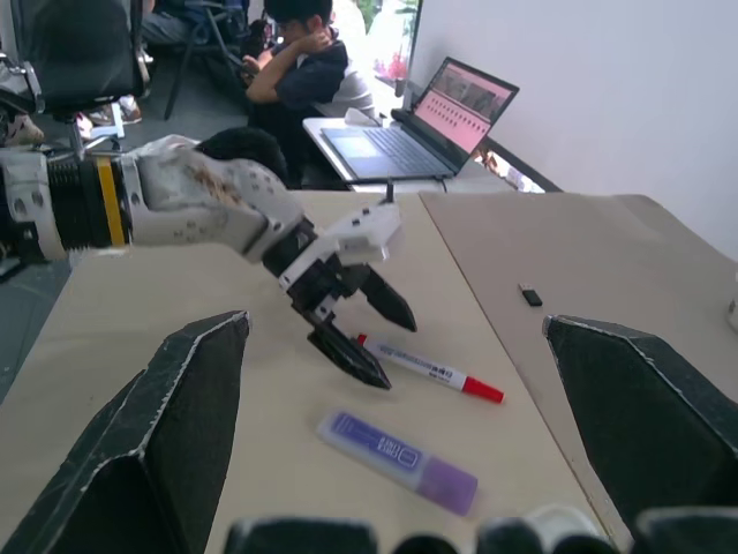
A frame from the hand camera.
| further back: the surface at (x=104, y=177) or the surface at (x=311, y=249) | the surface at (x=311, y=249) |
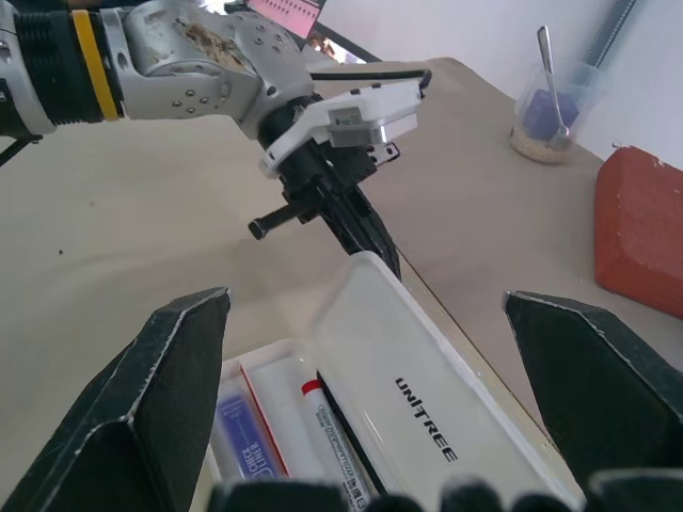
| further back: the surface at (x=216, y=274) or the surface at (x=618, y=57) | the surface at (x=618, y=57) |
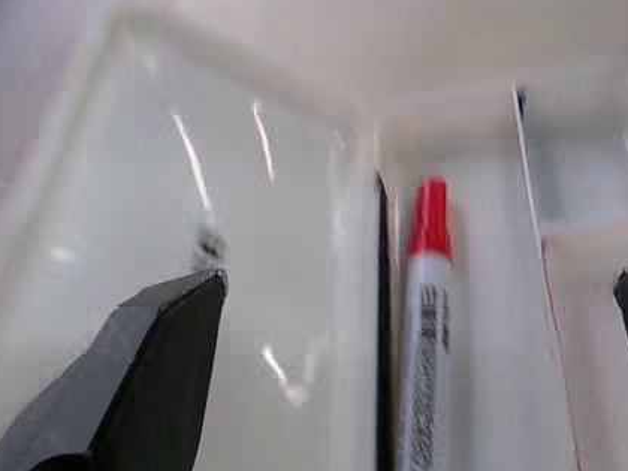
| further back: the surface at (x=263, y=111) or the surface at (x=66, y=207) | the surface at (x=263, y=111) |
